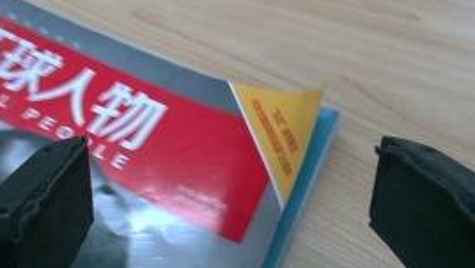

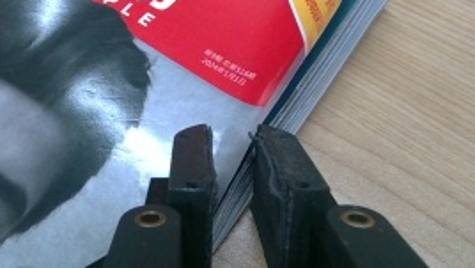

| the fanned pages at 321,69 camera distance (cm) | 12.1 |
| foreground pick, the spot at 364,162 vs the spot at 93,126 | spot at 93,126 |
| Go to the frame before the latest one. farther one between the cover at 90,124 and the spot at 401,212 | cover at 90,124 |
